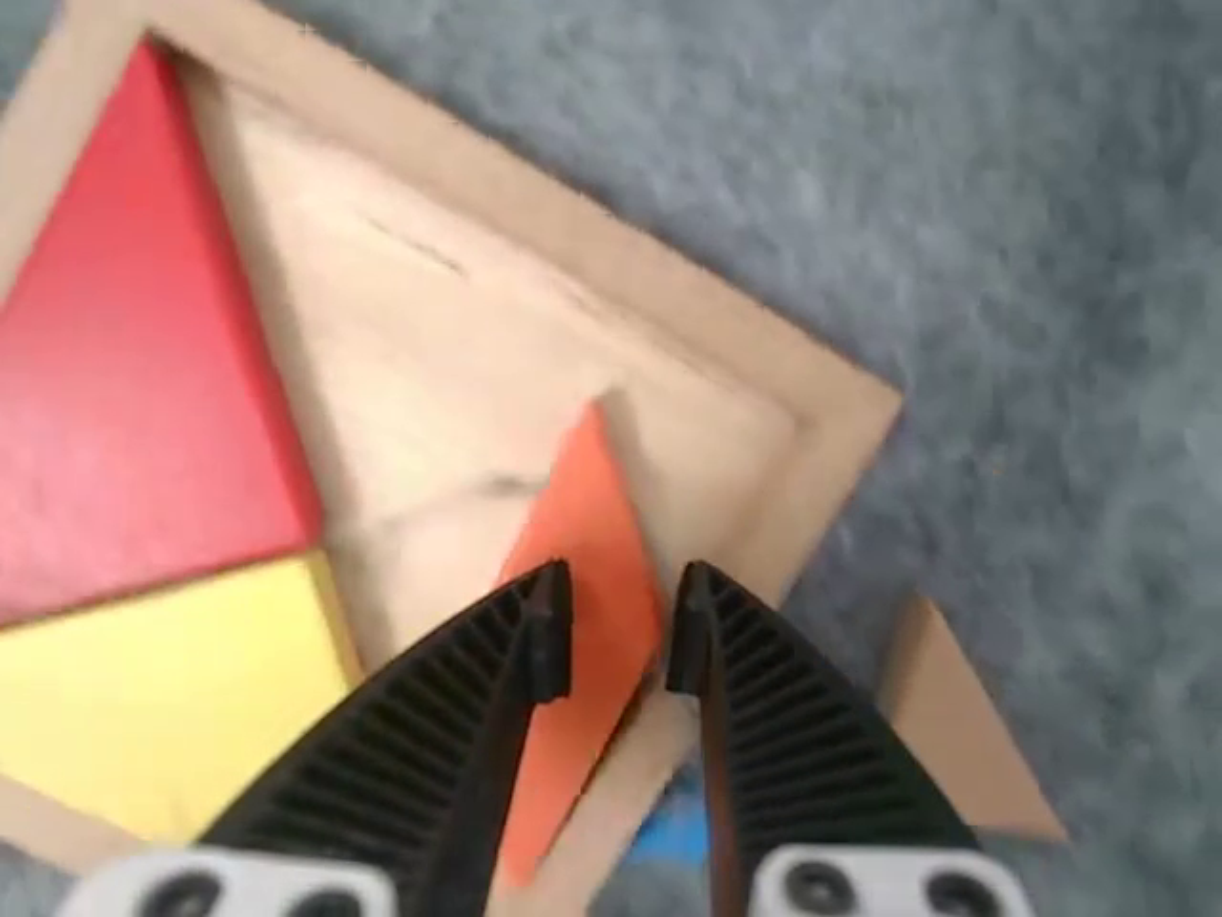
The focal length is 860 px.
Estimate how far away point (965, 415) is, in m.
0.13
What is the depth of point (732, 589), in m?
0.12
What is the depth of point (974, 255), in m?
0.13
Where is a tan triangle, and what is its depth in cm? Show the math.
Position in the image: (955, 736)
Edge pixels: (895, 634), (1011, 832)
Span in pixels = √((1011 − 895)² + (832 − 634)²) = 229 px
Real span ≈ 3.6 cm
Distance from the camera = focal length × real span / span in pixels = 860 × 3.6 / 229 = 13.5 cm
